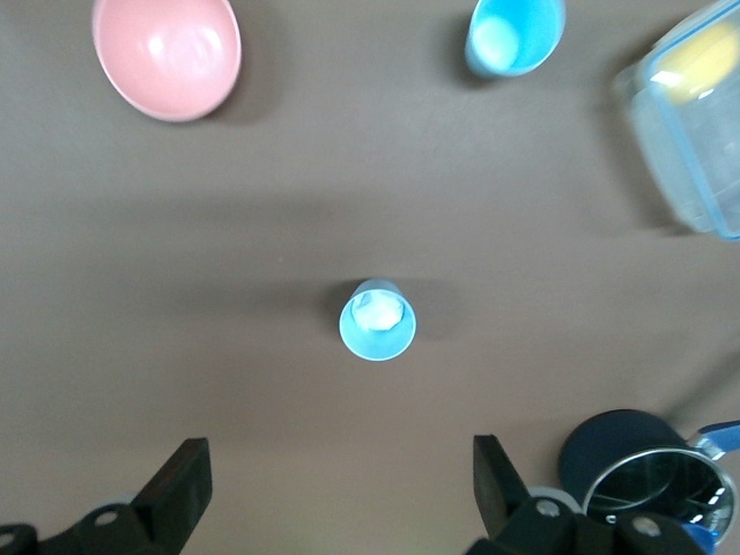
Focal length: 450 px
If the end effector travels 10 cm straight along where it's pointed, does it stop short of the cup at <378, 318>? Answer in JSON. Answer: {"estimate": true}
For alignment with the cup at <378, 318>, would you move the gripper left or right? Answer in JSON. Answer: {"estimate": "right"}
